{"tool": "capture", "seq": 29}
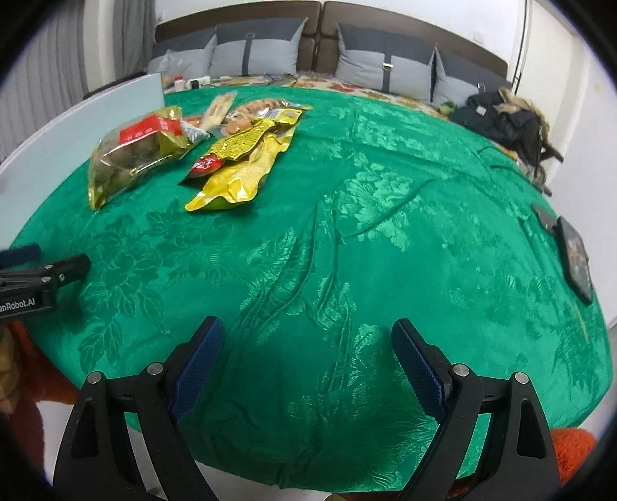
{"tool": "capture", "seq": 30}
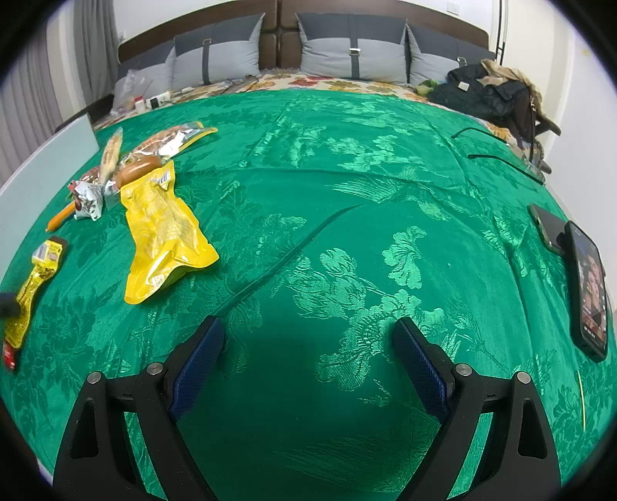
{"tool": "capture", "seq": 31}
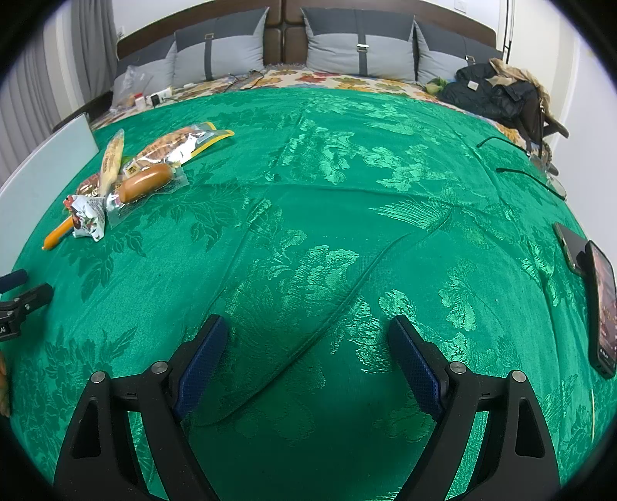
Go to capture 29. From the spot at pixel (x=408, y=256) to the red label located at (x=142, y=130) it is 10.3 in.
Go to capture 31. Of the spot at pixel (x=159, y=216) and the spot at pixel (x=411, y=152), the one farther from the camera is the spot at pixel (x=411, y=152).
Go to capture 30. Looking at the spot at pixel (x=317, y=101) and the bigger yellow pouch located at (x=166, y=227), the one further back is the spot at pixel (x=317, y=101).
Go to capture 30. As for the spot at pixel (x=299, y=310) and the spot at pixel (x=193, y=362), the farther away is the spot at pixel (x=299, y=310).
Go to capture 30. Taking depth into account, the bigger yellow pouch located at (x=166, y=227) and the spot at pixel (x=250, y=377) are 4.1 in apart.
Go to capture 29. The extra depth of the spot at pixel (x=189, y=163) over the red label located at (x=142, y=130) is 2.3 in.
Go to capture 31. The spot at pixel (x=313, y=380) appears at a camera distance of 3.9 in.
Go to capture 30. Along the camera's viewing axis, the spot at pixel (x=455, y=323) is 4.4 in out.
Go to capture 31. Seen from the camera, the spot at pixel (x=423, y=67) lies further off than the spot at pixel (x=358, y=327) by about 27.1 in.
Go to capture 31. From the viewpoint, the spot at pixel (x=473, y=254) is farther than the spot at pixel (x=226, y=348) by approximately 1.2 in.
